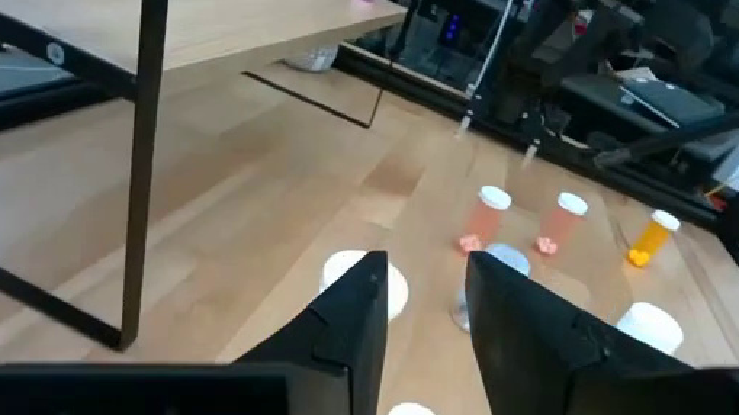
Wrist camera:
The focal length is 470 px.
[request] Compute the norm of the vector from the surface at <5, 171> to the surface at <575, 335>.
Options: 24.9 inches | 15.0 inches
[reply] 15.0 inches
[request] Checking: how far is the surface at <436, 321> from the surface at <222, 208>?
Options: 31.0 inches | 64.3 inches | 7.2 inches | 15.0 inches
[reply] 7.2 inches
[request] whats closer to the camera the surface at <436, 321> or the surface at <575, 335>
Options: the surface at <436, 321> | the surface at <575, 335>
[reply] the surface at <575, 335>
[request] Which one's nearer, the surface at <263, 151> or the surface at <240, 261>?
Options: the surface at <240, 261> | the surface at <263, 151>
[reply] the surface at <240, 261>
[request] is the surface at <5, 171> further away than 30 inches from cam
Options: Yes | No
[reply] No
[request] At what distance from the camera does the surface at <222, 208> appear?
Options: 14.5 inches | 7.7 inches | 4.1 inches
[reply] 14.5 inches
